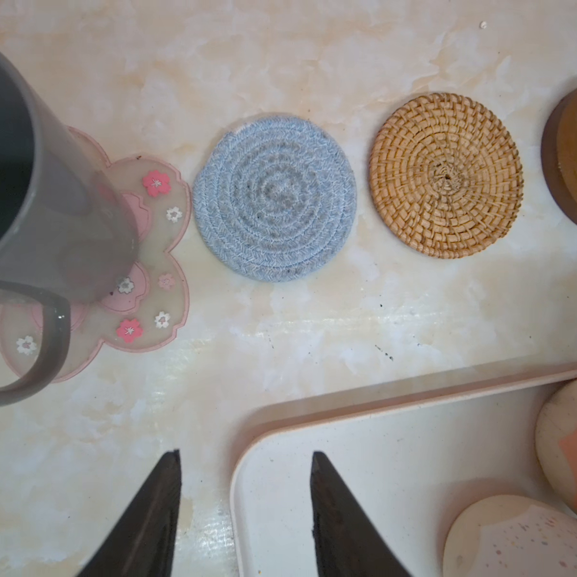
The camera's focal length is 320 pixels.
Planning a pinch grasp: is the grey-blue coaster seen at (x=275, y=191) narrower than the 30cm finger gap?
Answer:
Yes.
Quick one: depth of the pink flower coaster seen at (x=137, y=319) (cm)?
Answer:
20.7cm.
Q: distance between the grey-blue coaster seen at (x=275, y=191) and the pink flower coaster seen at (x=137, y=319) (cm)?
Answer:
11.9cm.
